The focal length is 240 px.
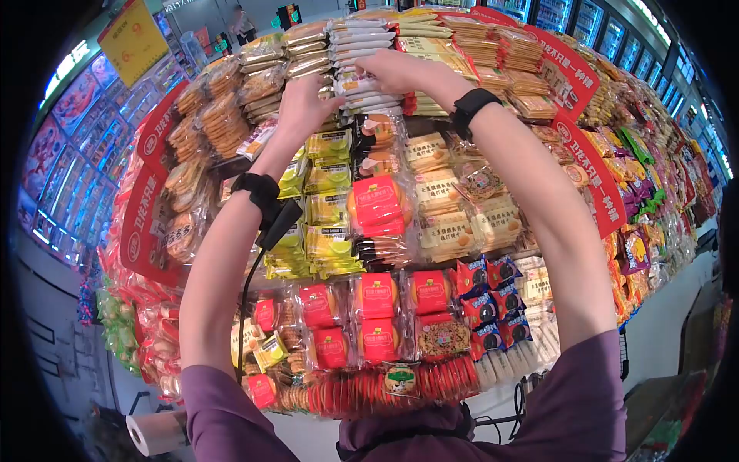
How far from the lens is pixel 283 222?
0.271m

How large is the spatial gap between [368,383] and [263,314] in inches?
9.50

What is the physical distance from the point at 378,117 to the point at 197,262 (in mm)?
340

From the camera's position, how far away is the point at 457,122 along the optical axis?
0.213 meters

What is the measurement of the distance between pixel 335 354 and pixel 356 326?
0.195ft

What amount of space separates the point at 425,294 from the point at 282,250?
236 mm

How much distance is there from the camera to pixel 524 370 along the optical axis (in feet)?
1.025

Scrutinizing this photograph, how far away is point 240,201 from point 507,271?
0.414 metres

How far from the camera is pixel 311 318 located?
37.1cm

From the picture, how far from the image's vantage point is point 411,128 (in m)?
0.420

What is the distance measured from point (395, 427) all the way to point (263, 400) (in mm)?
258

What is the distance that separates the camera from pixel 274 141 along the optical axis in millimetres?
239

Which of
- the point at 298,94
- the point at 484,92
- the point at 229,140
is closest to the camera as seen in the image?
the point at 484,92

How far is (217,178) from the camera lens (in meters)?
0.384

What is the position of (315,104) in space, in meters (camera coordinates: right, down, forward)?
(-0.082, -0.170, 0.262)

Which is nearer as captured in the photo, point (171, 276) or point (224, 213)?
point (224, 213)

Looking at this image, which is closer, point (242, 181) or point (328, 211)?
point (242, 181)

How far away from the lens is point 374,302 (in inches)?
14.96

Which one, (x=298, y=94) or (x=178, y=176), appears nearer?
(x=298, y=94)

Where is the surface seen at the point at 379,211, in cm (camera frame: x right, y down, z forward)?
(0.0, -3.1, 26.8)

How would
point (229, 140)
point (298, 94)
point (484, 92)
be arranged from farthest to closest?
point (229, 140) → point (298, 94) → point (484, 92)

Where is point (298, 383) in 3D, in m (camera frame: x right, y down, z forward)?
(-0.158, 0.285, 0.382)

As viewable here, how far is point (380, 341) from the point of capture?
359mm
